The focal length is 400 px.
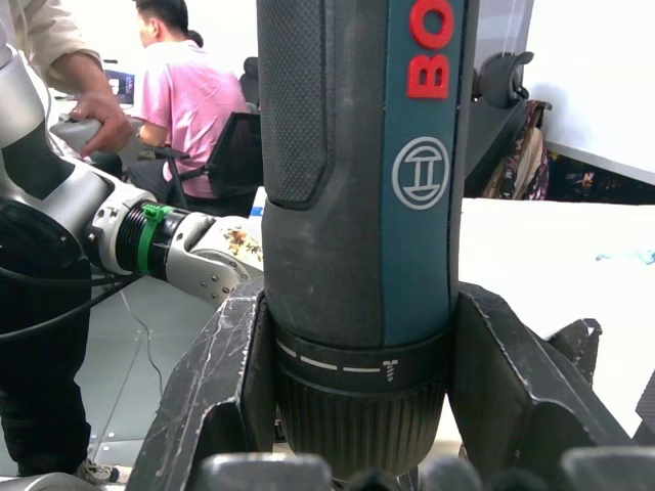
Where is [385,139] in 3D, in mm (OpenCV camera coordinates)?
(9, -15, 60)

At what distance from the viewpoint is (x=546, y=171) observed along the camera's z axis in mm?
1261

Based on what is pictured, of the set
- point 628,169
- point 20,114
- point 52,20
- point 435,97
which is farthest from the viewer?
point 628,169

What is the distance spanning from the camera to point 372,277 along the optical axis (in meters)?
0.07

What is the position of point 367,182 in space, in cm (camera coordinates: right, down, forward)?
(0.6, -0.9, 6.2)

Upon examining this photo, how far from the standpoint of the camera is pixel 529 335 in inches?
2.61

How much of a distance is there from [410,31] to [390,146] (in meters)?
0.02

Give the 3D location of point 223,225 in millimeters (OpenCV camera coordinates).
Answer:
(-72, -12, 280)

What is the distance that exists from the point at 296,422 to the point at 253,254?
0.640 ft

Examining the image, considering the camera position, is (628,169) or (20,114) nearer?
(20,114)

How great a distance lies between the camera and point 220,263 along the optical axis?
0.26 m

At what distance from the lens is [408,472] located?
0.281 ft

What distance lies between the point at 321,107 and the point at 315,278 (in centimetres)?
2.7

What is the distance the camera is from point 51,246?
0.841 feet

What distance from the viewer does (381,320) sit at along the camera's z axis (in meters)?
0.07

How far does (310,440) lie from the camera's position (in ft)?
0.26

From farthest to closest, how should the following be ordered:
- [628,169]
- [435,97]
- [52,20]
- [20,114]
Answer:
[628,169], [52,20], [20,114], [435,97]

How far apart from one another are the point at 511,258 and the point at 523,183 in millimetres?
885

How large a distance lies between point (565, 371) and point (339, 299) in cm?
3.6

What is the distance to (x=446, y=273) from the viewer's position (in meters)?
0.07

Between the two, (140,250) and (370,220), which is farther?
(140,250)

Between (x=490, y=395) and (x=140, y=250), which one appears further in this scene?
(x=140, y=250)
